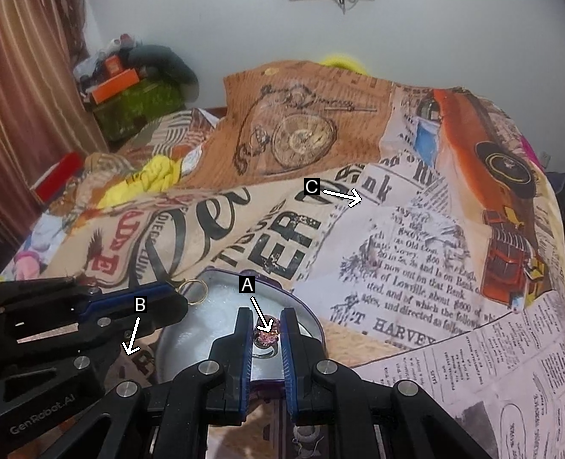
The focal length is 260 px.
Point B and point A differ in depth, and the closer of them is point A.
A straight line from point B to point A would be 13.5 cm long.
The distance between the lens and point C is 26.7 cm.
